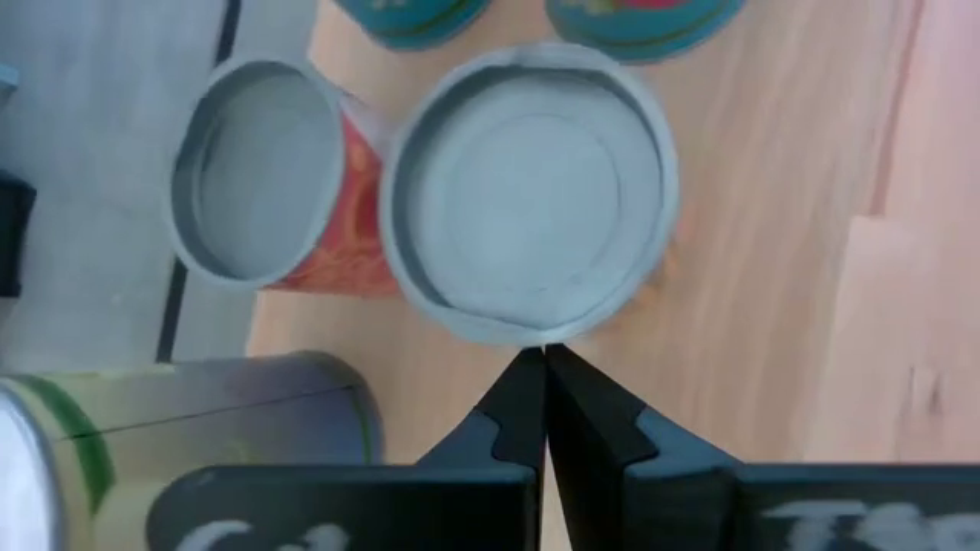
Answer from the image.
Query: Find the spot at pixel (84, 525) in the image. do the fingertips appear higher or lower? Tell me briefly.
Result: The fingertips are higher in the image.
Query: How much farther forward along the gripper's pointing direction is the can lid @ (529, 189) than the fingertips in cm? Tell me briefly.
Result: Still 0.8 cm.
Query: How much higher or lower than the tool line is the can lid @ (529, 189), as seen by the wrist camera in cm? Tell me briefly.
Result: Shift 3.8 cm up to line up.
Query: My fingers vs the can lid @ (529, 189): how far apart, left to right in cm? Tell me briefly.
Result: About 0.3 cm to the left.
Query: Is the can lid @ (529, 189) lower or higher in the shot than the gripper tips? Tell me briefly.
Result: The can lid @ (529, 189) is higher in the shot.
